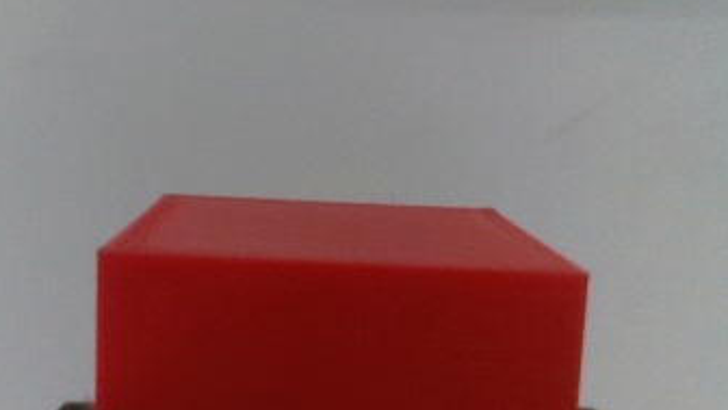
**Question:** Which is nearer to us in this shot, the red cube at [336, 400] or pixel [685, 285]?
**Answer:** The red cube at [336, 400]

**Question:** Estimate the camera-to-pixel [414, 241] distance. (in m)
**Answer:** About 0.131m

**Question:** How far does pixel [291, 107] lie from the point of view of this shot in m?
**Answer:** About 0.257m

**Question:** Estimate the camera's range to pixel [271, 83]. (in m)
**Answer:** About 0.257m

